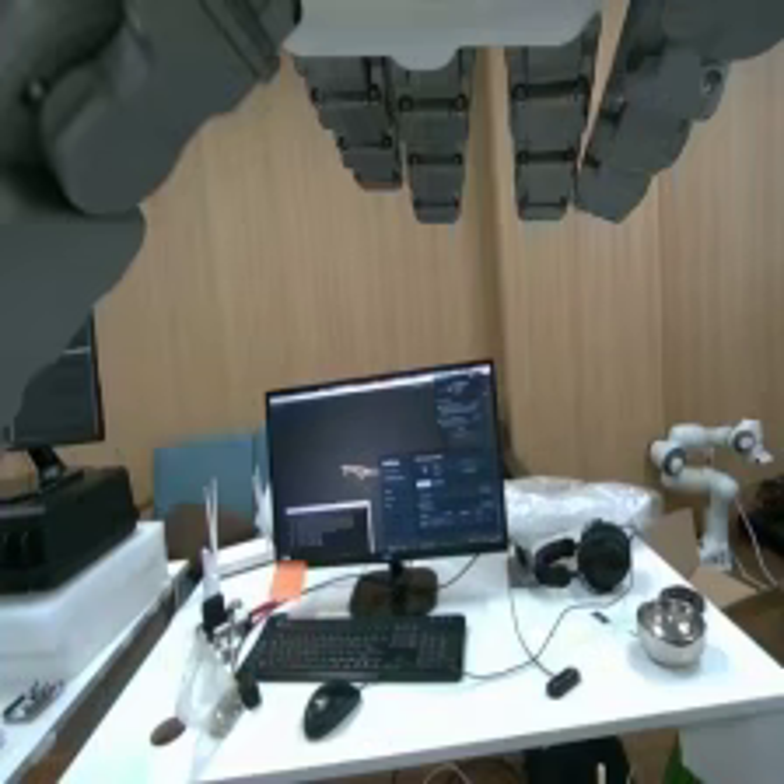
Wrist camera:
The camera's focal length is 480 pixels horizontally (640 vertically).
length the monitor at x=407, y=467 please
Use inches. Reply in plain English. I'd say 21.0 inches.
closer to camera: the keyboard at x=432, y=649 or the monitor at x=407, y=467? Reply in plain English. It's the keyboard.
